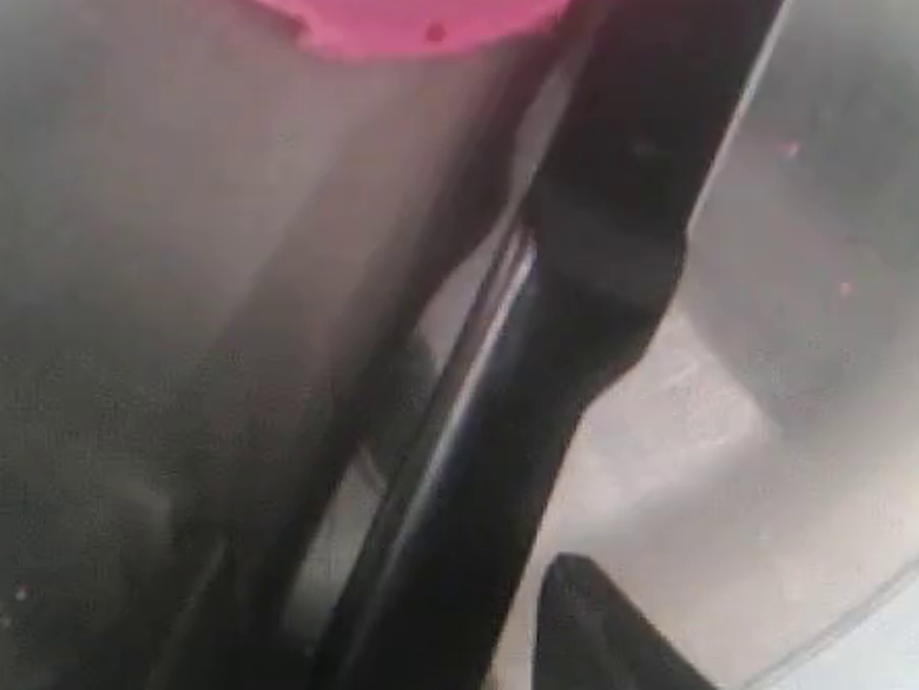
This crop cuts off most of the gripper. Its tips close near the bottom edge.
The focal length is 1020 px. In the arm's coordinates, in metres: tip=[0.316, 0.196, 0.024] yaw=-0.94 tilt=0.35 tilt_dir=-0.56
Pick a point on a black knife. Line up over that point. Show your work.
Black knife: pixel (575, 263)
Spot straight below the gripper: (419, 686)
Offset right in the picture ≈ 0.013 m
Offset up in the picture ≈ 0.050 m
Picture right, in the arm's axes = (cos(yaw), sin(yaw)) = (cos(-0.94), sin(-0.94)) = (0.590, -0.808)
Picture up, in the arm's axes = (-sin(yaw), cos(yaw)) = (0.808, 0.590)
Move = offset right × picture right + offset up × picture up = 0.013 × (0.590, -0.808) + 0.050 × (0.808, 0.590) = (0.048, 0.019) m
Target = tip + move = (0.316, 0.196) + (0.048, 0.019) = (0.364, 0.215) m
Distance to move = √(0.048² + 0.019²) = 0.052 m
Lined up already (within 0.02 m)? 0.052 ≥ 0.02, so no
